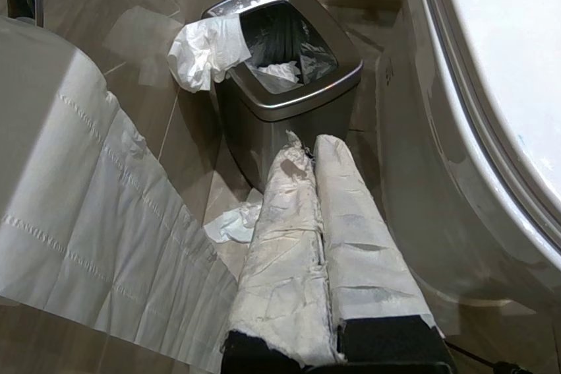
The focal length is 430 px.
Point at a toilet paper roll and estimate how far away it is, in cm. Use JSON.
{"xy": [19, 205], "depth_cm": 14.8}
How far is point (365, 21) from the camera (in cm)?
103.1
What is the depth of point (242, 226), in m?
0.772
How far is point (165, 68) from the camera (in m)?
0.523
